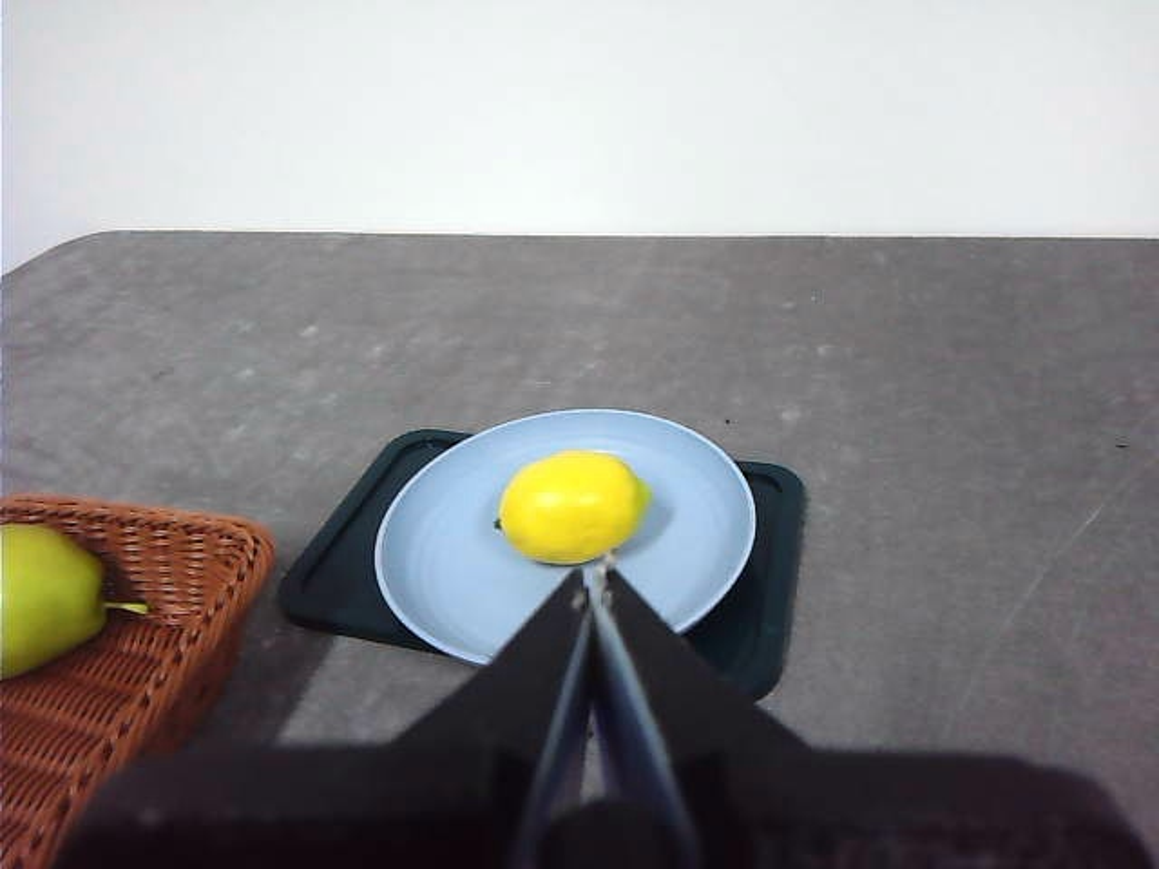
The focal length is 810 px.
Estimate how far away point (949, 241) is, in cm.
72.4
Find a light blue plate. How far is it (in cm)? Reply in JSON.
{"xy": [699, 524], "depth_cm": 45.4}
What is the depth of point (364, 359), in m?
0.668
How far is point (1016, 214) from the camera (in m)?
0.706
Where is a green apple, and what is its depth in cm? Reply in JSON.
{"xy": [47, 596], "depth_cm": 39.4}
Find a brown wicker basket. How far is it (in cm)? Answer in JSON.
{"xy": [109, 668], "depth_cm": 41.9}
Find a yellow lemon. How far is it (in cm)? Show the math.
Location: (573, 509)
Edges: (498, 506), (645, 506)
Size in the image = 645 − 498 = 147 px
Real size ≈ 7.7 cm
Depth = focal length × real size / size in the image = 810 × 7.7 / 147 = 42.4 cm
